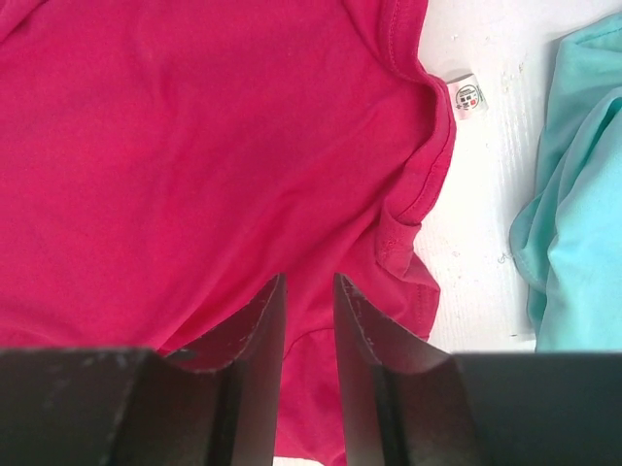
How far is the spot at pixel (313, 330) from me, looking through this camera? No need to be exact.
About 11 in.
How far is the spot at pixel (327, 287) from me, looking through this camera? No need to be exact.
About 11 in.
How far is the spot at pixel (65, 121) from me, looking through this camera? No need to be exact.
About 10 in.
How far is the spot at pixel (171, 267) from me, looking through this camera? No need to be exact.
About 11 in.
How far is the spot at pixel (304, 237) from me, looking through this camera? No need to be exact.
About 11 in.
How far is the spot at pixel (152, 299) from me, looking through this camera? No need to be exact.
About 11 in.
